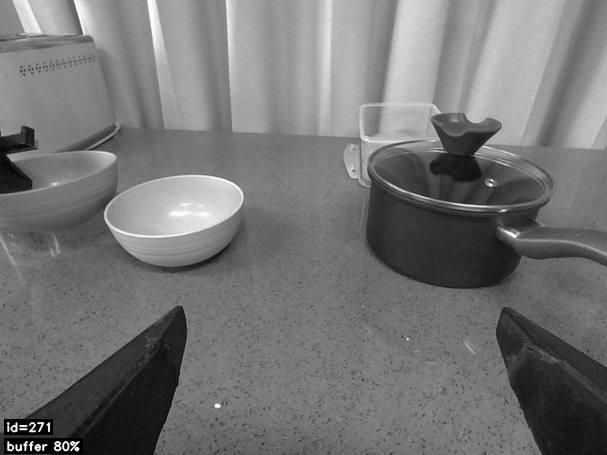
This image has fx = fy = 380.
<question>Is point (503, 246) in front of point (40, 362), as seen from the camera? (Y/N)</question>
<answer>N</answer>
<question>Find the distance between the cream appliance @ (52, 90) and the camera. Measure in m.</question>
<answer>0.609 metres</answer>
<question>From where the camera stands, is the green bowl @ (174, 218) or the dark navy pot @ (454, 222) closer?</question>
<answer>the dark navy pot</answer>
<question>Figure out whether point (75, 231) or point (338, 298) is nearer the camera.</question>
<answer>point (338, 298)</answer>
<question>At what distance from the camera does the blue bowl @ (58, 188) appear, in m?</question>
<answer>0.348 metres</answer>
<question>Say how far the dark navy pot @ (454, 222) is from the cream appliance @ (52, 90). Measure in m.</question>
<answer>0.651 metres</answer>
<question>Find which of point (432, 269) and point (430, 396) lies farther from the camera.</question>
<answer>point (432, 269)</answer>
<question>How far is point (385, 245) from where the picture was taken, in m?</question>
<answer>0.375 metres</answer>
